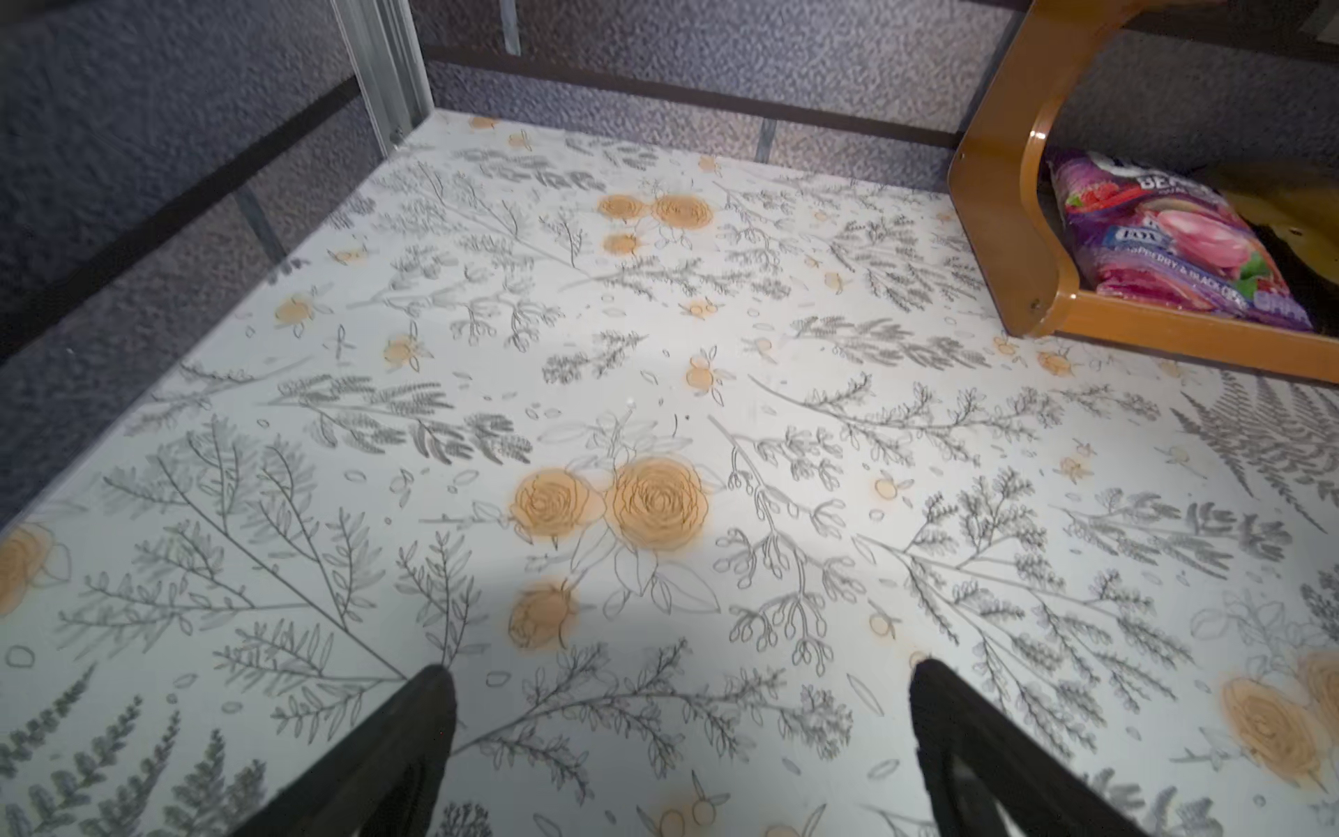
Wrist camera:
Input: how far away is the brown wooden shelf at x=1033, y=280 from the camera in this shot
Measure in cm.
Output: 25.7
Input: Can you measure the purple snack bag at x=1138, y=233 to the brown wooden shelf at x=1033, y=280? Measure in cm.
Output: 8.6
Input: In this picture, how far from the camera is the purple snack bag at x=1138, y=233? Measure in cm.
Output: 27.7
